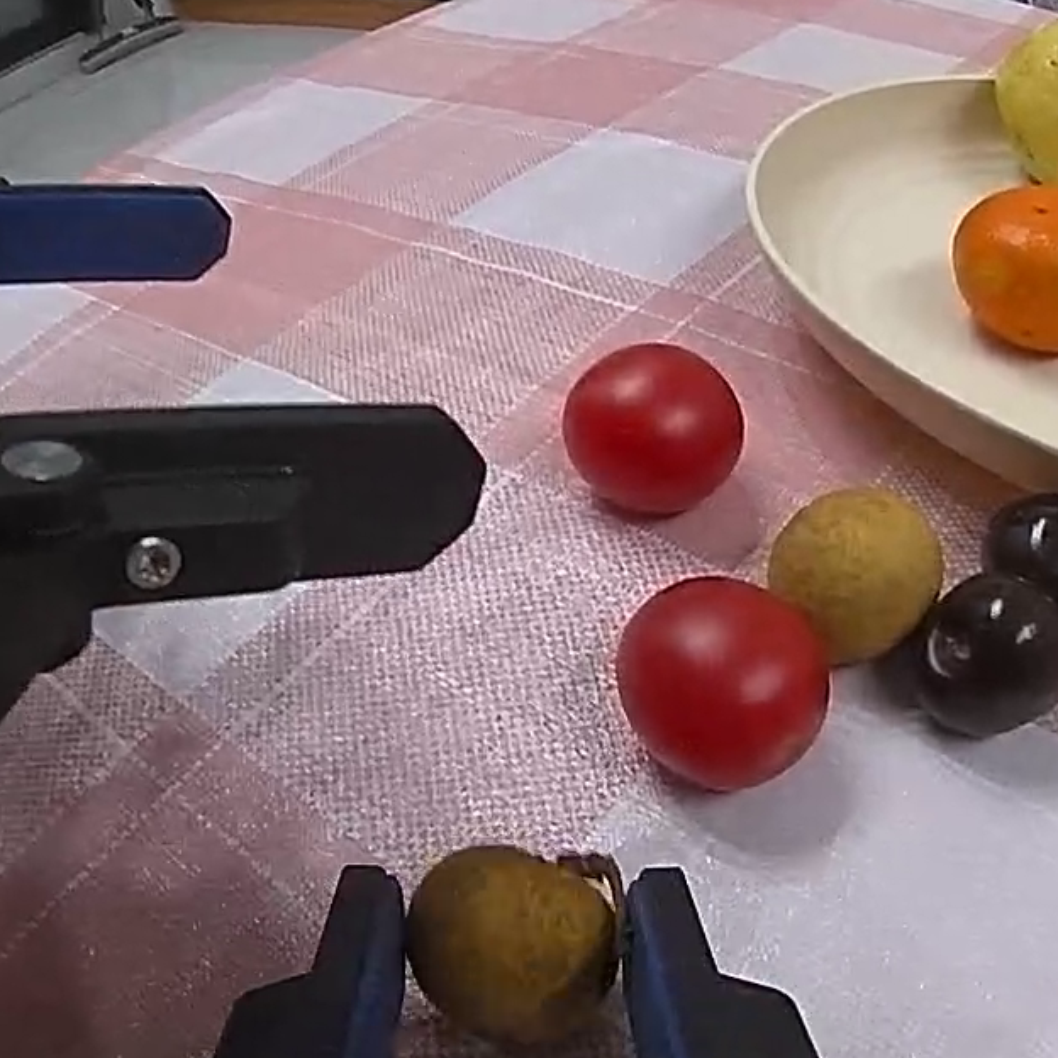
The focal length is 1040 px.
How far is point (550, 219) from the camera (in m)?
0.263
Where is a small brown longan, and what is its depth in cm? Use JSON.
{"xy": [516, 943], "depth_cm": 11.2}
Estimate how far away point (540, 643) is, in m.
0.170
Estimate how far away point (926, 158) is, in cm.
25.3
